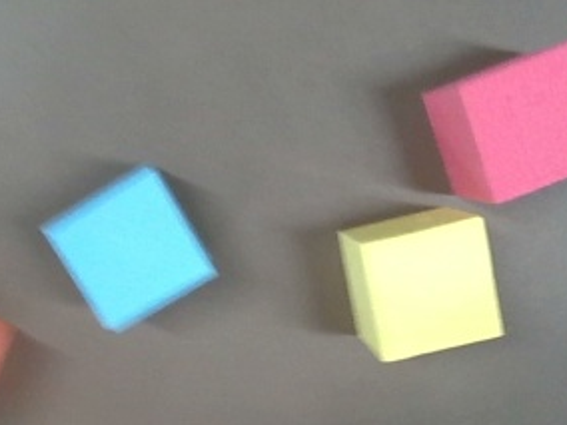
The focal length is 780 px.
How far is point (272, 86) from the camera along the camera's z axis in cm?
43.8

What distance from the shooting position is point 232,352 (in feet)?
1.47

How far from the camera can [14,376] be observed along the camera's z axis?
43.4cm

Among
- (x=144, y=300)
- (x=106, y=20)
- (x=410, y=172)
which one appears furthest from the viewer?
(x=410, y=172)

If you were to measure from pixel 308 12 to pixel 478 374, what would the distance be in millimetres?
229

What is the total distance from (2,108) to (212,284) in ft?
0.50

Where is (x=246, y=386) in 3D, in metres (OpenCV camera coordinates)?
(-0.022, 0.103, 0.451)

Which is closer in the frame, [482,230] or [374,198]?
[482,230]

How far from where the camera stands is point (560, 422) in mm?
476

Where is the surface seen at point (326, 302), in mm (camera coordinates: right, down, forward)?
(24, 53, 453)

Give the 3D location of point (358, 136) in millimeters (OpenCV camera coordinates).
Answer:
(40, -41, 446)

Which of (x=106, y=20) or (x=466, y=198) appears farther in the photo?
(x=466, y=198)

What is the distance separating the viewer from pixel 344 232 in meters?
0.44

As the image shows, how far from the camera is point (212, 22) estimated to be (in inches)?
16.96

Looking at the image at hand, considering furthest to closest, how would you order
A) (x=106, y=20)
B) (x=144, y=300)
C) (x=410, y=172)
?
(x=410, y=172) → (x=106, y=20) → (x=144, y=300)

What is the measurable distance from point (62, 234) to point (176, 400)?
134 millimetres

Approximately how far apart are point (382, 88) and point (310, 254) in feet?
0.32

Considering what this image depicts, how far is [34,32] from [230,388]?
0.749 feet

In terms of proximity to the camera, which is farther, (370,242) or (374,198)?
(374,198)

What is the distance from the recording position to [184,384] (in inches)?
17.57

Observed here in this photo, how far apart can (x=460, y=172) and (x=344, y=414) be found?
0.15 meters

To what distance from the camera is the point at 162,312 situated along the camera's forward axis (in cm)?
44.1

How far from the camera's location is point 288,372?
1.487ft
